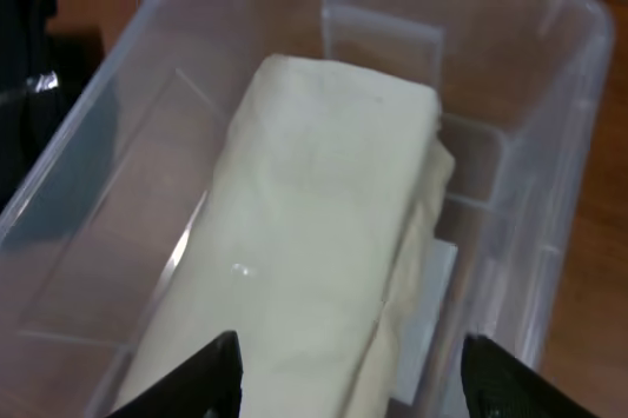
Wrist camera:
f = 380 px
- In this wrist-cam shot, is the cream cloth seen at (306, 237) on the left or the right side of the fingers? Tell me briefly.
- Left, judging by the image.
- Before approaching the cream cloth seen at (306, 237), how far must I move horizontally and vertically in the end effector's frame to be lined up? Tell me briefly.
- Move 37 mm left and 51 mm down.
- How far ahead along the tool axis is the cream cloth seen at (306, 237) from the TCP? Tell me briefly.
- Around 152 mm forward.
